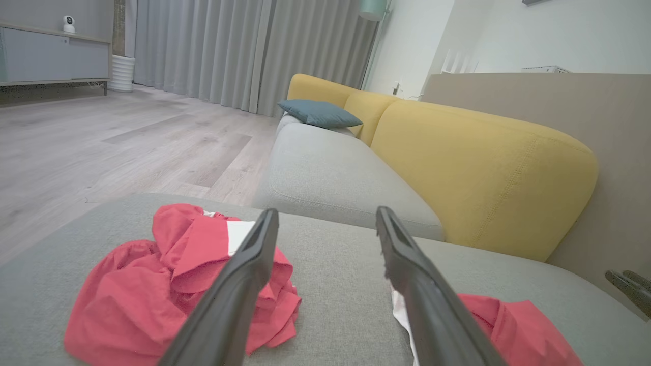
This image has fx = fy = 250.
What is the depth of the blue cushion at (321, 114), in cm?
184.9
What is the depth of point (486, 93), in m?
1.184
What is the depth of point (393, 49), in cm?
251.8
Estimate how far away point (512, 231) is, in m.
0.672
